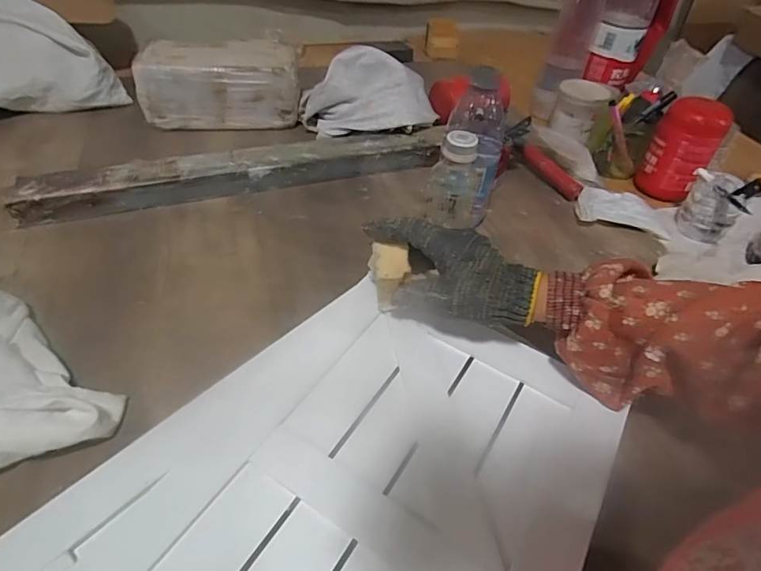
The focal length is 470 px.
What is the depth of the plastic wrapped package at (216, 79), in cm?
73.9
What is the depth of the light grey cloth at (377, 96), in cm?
72.0
